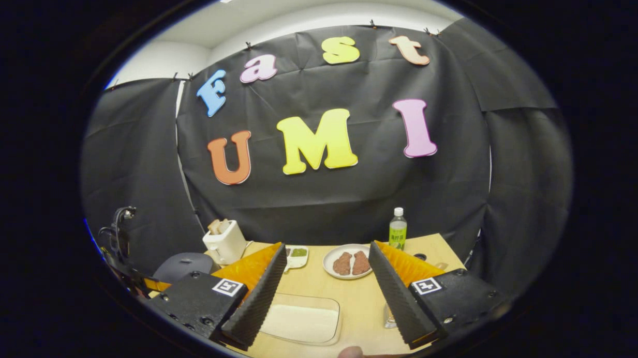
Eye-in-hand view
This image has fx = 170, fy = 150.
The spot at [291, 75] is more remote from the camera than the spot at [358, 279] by 29 cm.
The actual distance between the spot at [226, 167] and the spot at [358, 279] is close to 90 cm.
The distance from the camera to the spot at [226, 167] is 85 cm.
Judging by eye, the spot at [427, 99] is 62 cm from the camera.
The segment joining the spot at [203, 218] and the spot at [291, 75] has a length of 116 cm.
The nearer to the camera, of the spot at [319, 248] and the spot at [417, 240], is the spot at [417, 240].
